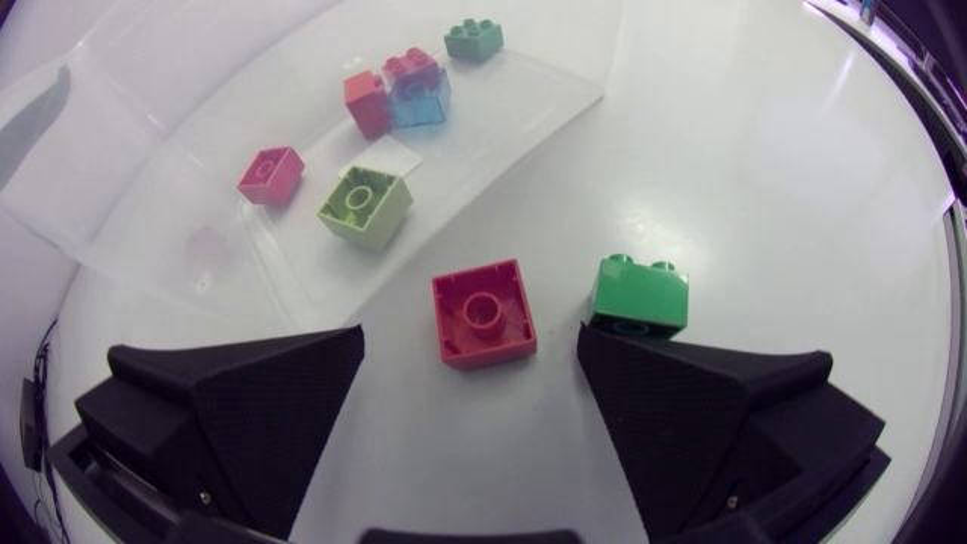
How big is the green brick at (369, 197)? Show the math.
True span: about 3.4 cm
Endpoints: (348, 238), (383, 172)
Apparent span = sqrt((383 - 348)^2 + (238 - 172)^2) = 75 px
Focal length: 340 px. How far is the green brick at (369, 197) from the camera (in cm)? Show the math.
Depth = focal length * true span / apparent span = 340 * 3.4 / 75 = 15.4 cm
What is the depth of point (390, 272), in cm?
15.4
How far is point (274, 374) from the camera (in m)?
0.057
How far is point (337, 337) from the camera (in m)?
0.086
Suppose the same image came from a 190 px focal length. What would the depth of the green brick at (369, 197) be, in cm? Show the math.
Depth = focal length * true span / apparent span = 190 * 3.4 / 75 = 8.6 cm
